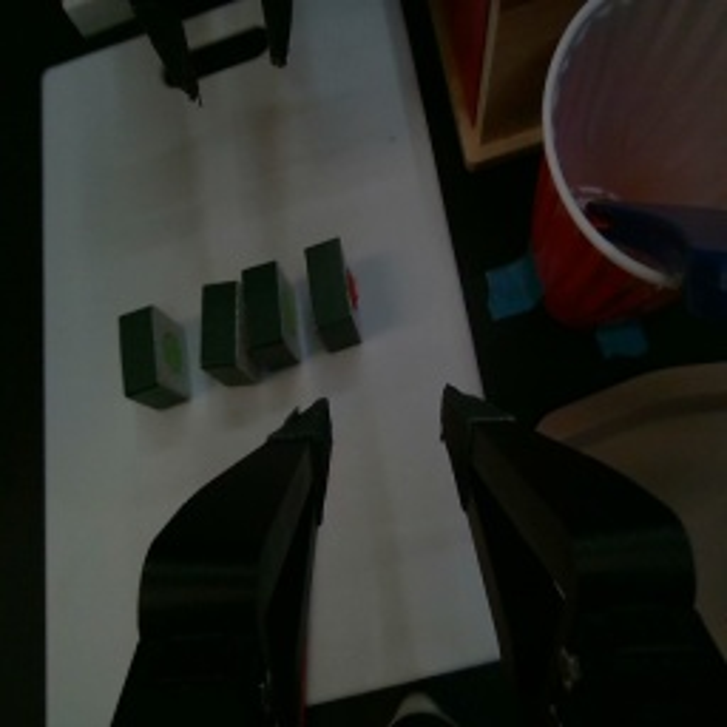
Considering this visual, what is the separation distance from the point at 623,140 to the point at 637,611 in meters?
0.208

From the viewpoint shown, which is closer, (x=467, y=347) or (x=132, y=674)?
(x=132, y=674)

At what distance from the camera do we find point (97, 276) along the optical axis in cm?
29.4

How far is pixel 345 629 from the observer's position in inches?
9.20

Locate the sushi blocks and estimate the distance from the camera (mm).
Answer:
[274, 313], 235 mm

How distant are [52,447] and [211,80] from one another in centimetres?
21.2

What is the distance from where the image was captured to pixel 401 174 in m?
0.281

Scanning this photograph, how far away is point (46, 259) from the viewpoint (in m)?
0.302

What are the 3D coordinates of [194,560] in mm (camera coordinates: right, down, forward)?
(-28, 24, 71)

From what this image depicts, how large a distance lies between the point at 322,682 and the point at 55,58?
15.14 inches

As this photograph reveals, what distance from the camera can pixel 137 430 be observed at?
0.885 feet

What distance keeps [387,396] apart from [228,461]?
97mm

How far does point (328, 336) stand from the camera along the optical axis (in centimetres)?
24.3

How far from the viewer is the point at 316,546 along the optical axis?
24.3cm

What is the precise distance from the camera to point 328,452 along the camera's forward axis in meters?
0.141

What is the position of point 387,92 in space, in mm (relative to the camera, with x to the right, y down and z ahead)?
(14, -136, 295)

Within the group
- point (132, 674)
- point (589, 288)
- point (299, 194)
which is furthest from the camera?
point (299, 194)

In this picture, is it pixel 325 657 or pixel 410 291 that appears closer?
pixel 325 657
